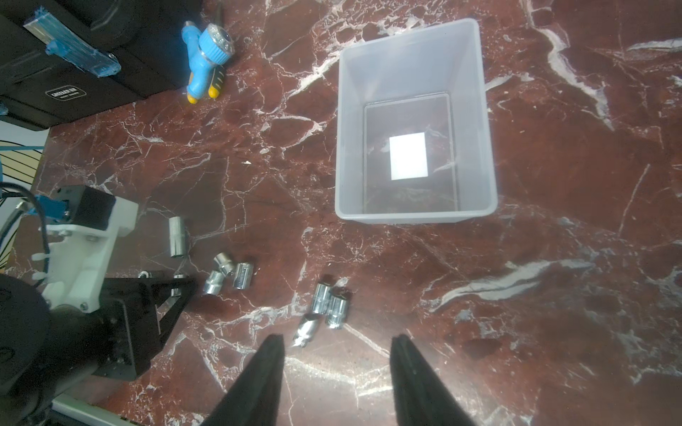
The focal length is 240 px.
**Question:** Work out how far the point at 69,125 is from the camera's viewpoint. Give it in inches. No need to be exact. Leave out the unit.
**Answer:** 18

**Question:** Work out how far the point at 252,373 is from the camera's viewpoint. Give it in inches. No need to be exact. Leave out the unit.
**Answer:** 3

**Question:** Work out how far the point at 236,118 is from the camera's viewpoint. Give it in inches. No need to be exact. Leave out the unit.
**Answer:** 13

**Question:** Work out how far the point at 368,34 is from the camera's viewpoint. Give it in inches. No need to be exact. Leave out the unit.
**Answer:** 12

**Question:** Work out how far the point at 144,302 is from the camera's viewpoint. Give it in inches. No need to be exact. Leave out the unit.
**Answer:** 8

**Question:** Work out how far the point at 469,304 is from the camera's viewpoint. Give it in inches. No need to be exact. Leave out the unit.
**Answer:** 8

